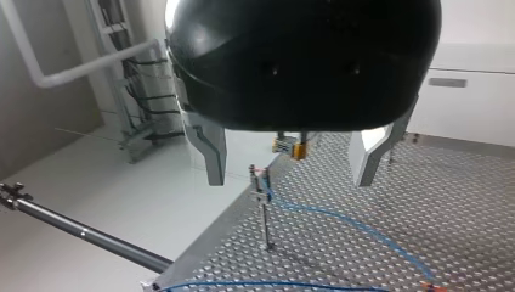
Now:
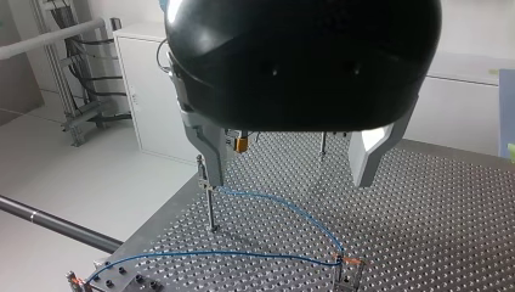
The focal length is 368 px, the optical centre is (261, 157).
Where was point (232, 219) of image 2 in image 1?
[289, 237]
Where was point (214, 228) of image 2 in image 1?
[269, 246]
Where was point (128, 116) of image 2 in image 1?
[181, 133]
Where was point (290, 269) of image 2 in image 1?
out of view
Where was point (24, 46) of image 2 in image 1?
[85, 69]
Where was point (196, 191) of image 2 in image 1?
[248, 205]
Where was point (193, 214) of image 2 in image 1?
[246, 231]
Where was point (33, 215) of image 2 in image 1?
[84, 233]
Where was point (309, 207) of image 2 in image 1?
[376, 223]
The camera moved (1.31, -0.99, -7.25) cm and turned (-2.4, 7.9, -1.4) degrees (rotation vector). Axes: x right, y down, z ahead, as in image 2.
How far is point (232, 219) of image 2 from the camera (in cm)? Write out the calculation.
In image 1: (289, 237)
Lens distortion: small
With the camera's turn undone = (289, 237) rotated by (2.4, -7.9, 1.4) degrees = (236, 221)
Shift in x = 236 - 232 = 4 px, too small to triangulate
Depth by eye ≈ 75.4 cm
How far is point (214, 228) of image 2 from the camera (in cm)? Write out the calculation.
In image 1: (269, 246)
Lens distortion: small
With the camera's turn undone = (269, 246) rotated by (2.4, -7.9, 1.4) degrees = (216, 230)
Shift in x = 216 - 214 = 2 px, too small to triangulate
Depth by eye ≈ 72.9 cm
